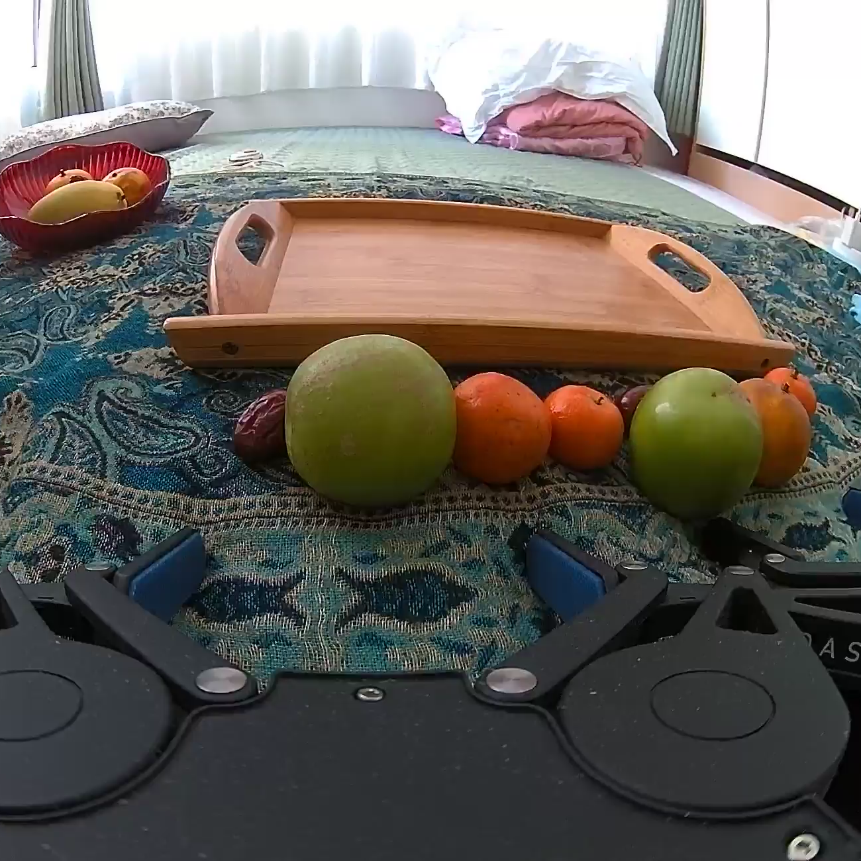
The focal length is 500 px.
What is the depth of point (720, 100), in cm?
107.8
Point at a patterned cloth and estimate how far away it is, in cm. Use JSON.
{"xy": [24, 420], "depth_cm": 18.8}
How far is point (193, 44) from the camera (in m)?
1.256
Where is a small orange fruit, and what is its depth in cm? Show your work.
Position in the image: (502, 422)
Opposite edges: (501, 484), (503, 375)
Apparent span = sqrt((503 - 501)^2 + (484 - 375)^2) = 109 px
Real span: about 3.9 cm
Distance from the camera = focal length * real span / apparent span = 500 * 3.9 / 109 = 17.9 cm
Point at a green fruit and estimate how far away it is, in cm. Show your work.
Position in the image: (369, 405)
Opposite edges: (370, 334), (370, 505)
Apparent span = 505 - 334 = 171 px
Real span: about 5.3 cm
Distance from the camera = focal length * real span / apparent span = 500 * 5.3 / 171 = 15.5 cm
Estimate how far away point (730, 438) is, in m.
0.139
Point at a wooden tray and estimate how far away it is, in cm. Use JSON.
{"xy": [483, 285], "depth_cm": 30.4}
